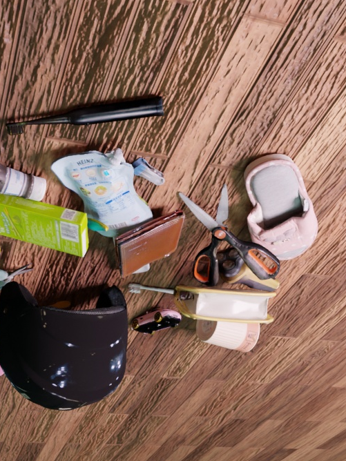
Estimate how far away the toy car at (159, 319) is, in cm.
131.2
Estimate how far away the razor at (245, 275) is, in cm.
118.3
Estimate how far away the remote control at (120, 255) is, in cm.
110.8
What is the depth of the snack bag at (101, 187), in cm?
96.5
